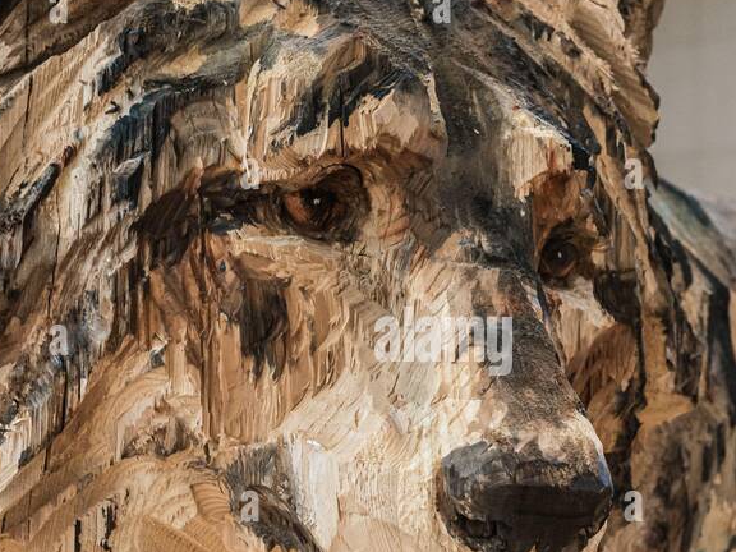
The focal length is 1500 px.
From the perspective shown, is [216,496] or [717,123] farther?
[717,123]

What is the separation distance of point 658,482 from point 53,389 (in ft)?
1.68

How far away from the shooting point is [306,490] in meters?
0.94

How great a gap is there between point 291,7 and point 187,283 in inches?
8.0

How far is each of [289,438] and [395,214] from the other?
0.53 ft

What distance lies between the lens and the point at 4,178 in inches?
41.7

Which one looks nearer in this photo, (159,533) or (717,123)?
(159,533)

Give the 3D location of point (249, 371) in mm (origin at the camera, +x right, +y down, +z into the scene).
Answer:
(-78, 63, 992)

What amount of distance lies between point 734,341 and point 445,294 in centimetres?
55

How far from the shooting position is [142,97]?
102cm

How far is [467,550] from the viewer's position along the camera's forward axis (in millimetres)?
849

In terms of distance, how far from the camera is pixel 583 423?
876 millimetres

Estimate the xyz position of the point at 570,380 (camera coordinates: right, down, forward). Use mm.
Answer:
(144, 74, 1063)

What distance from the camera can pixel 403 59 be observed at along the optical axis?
100cm

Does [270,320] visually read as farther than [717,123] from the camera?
No

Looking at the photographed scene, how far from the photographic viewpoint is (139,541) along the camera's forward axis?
103 centimetres

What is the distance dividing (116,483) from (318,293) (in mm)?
196

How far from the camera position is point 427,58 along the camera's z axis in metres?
1.02

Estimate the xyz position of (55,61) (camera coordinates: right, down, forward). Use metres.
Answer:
(-0.22, -0.15, 1.08)

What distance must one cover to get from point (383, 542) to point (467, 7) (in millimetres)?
420

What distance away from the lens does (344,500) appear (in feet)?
2.98
